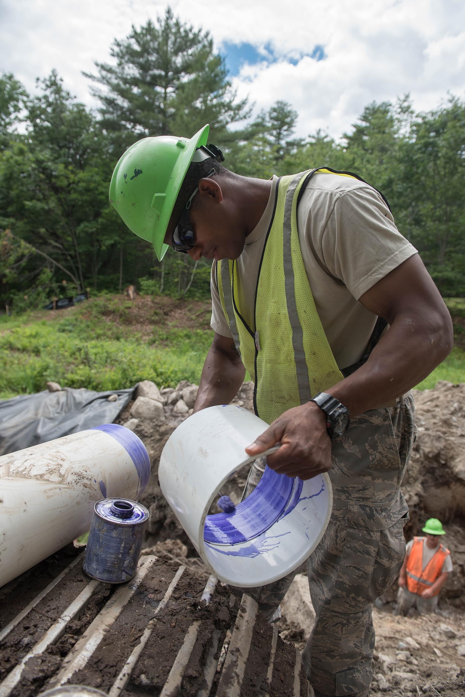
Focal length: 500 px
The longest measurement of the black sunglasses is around 18 centimetres.
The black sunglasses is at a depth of 97 centimetres.
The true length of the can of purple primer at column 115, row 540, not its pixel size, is 16 centimetres.
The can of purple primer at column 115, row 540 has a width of 10 centimetres.
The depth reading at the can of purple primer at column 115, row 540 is 92 centimetres.
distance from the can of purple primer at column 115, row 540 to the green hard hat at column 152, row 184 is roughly 67 centimetres
